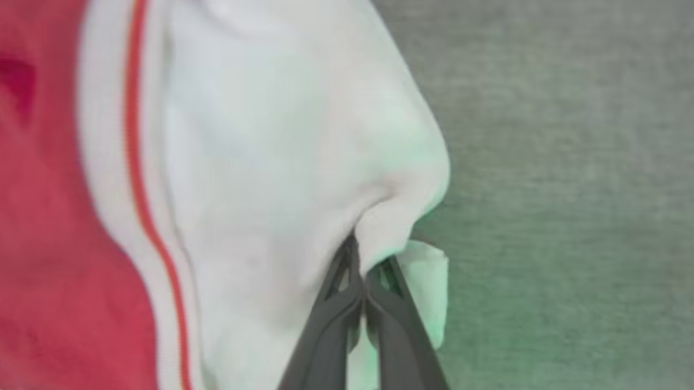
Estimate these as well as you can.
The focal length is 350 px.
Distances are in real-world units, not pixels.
How far are the spot at x=360, y=149 and the spot at x=546, y=264 from each other? Answer in a sentence.
That's roughly 60 mm.
Tell me how far into the scene the spot at x=546, y=264 sits, measured from the camera. Tell me briefly.
Somewhere near 92 mm.
So how far away from us is the spot at x=343, y=41 in this picture? Tell me briefly.
Depth: 94 mm.
